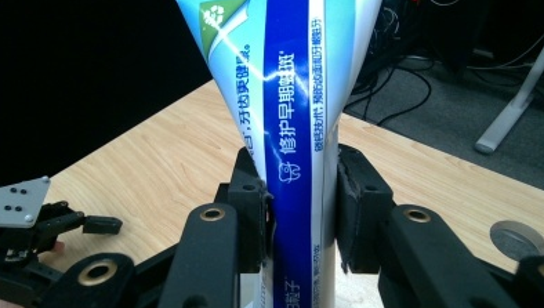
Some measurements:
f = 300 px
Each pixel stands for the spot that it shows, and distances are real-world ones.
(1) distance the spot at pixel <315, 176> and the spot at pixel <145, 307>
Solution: 49 mm
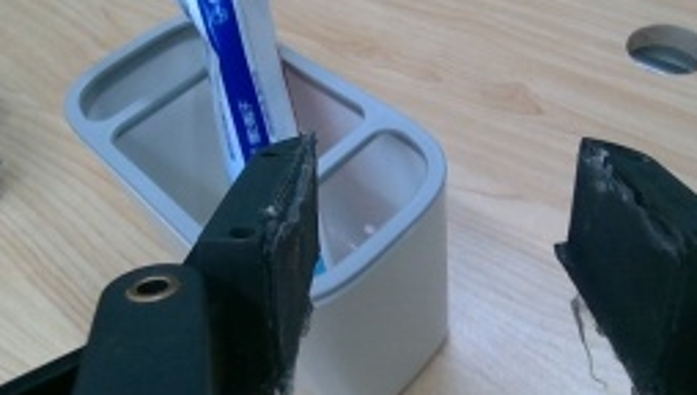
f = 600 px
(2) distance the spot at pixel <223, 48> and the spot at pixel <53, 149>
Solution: 245 mm
